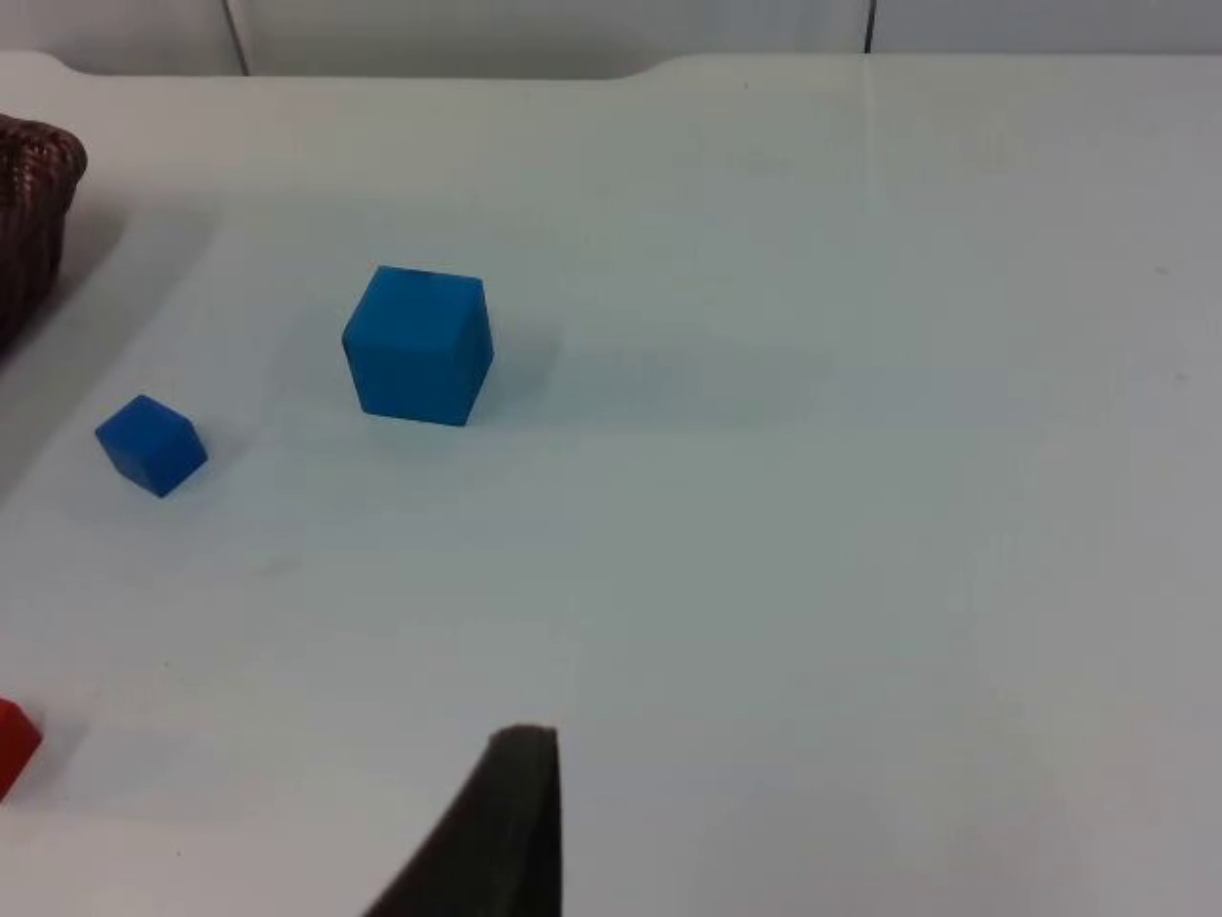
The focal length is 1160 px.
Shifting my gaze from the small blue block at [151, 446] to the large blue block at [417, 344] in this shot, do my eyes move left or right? right
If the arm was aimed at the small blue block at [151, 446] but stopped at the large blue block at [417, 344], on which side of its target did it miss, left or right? right
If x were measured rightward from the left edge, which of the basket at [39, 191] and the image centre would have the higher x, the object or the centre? the centre
